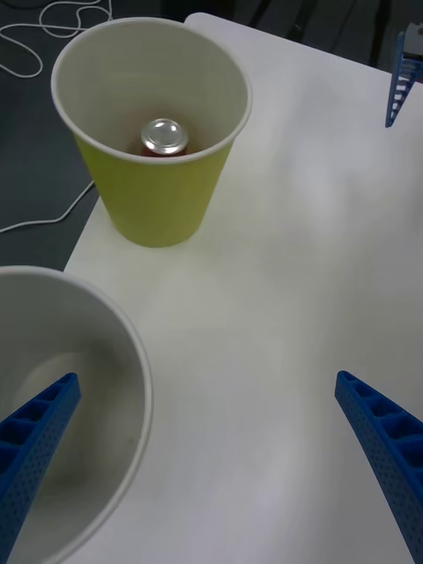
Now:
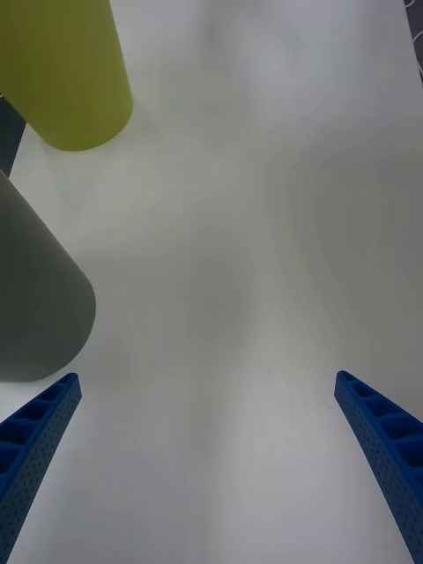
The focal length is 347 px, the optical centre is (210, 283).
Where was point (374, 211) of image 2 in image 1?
[387, 388]
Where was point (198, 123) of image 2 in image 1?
[258, 255]
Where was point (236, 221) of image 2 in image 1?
[275, 365]
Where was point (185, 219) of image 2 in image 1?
[231, 350]
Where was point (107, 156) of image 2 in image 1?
[171, 262]
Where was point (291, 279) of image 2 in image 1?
[310, 435]
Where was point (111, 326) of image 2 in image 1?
[148, 442]
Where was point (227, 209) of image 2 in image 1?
[269, 351]
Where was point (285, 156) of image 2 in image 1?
[325, 312]
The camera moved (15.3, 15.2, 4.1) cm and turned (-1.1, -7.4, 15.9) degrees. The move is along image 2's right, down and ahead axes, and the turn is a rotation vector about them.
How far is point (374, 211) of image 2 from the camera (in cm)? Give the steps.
Match in image 1: (387, 388)
Lens distortion: small
Without the rotation = (387, 388) rotated by (1.1, 7.4, -15.9) degrees = (470, 326)
Shift in y = 326 - 211 = 115 px
Pixels from centre = 326 - 283 = 43 px
Depth = (focal length · move down - pixels from centre · move ahead) / shift = (347 · 15.2 - 43 · 4.1) / 115 = (5274.4 - 176.3) / 115 = 5098.1 / 115 = 44.3 cm
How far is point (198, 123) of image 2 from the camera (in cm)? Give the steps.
Match in image 1: (258, 255)
Lens distortion: small
Without the rotation = (258, 255) rotated by (1.1, 7.4, -15.9) degrees = (293, 229)
Shift in y = 229 - 123 = 106 px
Pixels from centre = 229 - 283 = -54 px
Depth = (focal length · move down - pixels from centre · move ahead) / shift = (347 · 15.2 - (-54) · 4.1) / 106 = (5274.4 - (-221.4)) / 106 = 5495.8 / 106 = 51.8 cm
